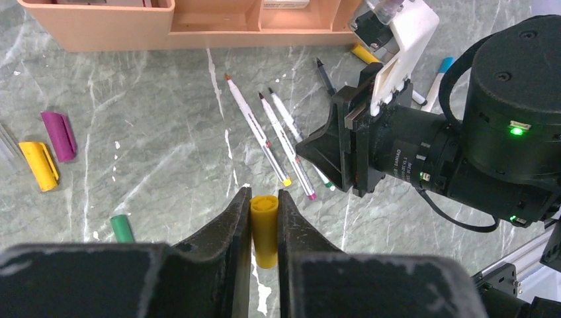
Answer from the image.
Give the true size of the purple cap near (58, 136) along its longest axis.
(A) 0.04 meters
(B) 0.02 meters
Answer: A
Which of the yellow pen cap near (264, 232) or the green cap near (122, 227) is the shorter distance from the camera?
(A) the yellow pen cap
(B) the green cap
Answer: A
